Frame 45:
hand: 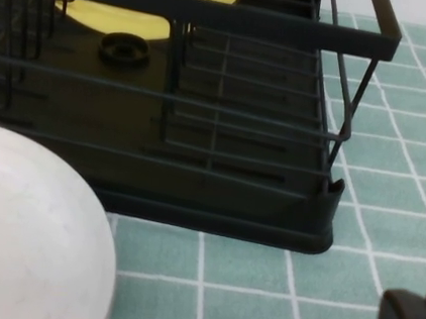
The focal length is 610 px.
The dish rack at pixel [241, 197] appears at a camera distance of 34.5 cm.
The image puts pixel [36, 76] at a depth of 39.4 cm.
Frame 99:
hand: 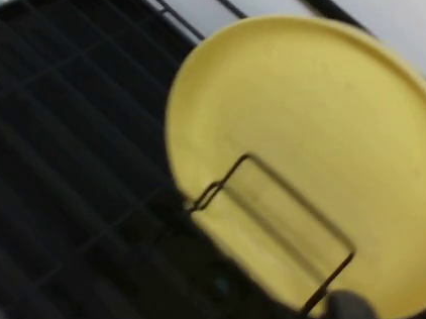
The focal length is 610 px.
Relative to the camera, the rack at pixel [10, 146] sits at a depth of 41.6 cm.
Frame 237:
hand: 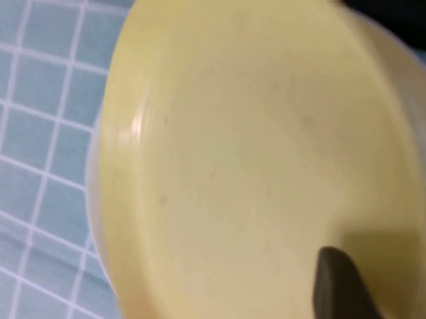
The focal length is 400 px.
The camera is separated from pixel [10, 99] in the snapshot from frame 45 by 36.9 cm.
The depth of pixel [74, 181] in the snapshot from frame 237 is 29.3 cm.
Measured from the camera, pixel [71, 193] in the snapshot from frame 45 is 28.4 cm away.
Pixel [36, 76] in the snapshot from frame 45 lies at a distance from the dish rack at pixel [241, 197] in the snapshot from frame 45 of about 15.9 cm.
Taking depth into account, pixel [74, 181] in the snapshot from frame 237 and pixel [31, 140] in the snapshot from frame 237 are 4.9 cm apart.
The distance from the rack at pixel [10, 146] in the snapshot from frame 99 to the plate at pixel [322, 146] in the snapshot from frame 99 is 21.1 cm.
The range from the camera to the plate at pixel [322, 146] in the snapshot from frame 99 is 39.1 cm.
